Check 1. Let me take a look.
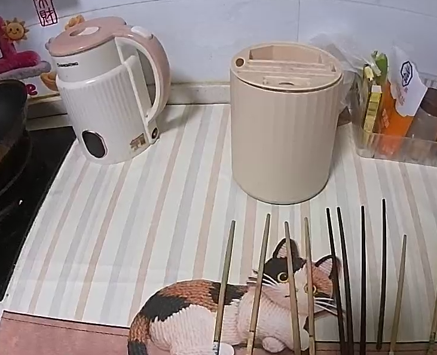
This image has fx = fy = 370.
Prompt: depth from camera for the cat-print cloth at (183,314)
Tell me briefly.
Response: About 41.9 cm.

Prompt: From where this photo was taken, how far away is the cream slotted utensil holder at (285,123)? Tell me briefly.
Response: It's roughly 42.5 cm from the lens.

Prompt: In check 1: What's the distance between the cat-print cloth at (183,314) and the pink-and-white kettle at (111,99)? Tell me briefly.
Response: That's roughly 33.8 cm.

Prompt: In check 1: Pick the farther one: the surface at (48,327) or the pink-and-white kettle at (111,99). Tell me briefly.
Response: The pink-and-white kettle at (111,99), it's more distant.

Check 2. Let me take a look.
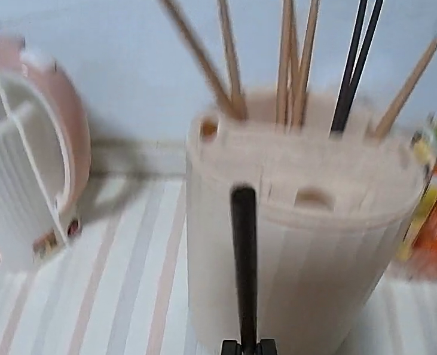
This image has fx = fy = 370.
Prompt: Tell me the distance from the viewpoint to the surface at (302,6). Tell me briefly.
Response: The surface at (302,6) sits about 33.4 cm away.

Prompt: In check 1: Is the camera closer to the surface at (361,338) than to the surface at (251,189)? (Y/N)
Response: Y

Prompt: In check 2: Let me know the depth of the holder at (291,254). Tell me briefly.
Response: Close to 17.2 cm.

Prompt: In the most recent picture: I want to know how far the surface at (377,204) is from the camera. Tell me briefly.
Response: Roughly 16.7 cm from the viewpoint.

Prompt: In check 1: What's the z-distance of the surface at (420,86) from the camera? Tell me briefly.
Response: Maybe 46.6 cm.

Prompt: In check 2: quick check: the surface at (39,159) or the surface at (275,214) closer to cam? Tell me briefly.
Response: Pretty sure it's the surface at (275,214).

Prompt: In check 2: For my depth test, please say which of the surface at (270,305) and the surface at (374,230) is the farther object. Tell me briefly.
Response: The surface at (270,305) is more distant.

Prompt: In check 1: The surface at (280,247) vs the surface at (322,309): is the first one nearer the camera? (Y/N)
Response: N

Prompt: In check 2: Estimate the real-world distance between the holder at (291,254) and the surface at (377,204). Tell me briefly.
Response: Around 5.0 cm, point to point.

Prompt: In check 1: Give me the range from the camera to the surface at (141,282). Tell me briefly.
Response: Close to 46.3 cm.

